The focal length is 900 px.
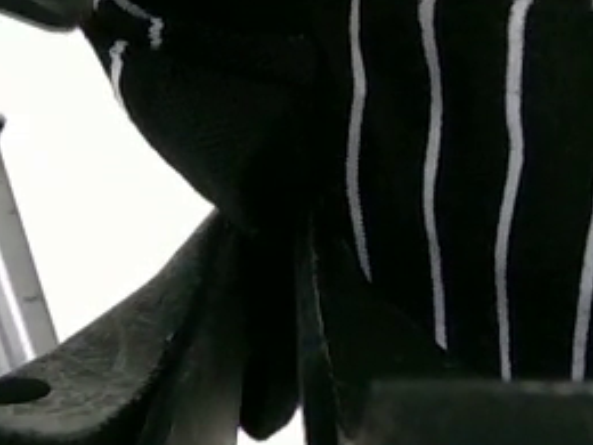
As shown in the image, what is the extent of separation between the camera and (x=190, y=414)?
88 millimetres

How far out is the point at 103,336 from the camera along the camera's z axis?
93mm

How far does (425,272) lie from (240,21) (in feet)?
0.15

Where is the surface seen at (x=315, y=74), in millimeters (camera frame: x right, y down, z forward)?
(3, -21, 124)

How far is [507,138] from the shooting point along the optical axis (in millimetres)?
112

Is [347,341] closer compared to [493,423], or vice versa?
[493,423]

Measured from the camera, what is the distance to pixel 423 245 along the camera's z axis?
12.9cm

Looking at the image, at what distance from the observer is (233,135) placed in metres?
0.13

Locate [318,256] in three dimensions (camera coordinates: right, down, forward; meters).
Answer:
(0.003, 0.004, 0.117)

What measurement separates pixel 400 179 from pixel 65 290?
5.36 inches

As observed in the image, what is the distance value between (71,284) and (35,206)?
0.073 feet

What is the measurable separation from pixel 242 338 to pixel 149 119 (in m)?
0.04

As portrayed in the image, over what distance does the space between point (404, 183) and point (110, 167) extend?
0.278 ft

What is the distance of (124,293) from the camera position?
216 mm

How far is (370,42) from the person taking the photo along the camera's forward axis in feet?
0.39

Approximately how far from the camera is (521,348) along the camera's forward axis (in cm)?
12.7

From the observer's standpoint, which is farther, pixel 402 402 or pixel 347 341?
pixel 347 341

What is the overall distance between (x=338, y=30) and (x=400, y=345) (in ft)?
0.16

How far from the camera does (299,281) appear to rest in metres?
0.11

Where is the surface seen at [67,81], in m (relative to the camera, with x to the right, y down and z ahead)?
(-0.048, -0.029, 0.184)
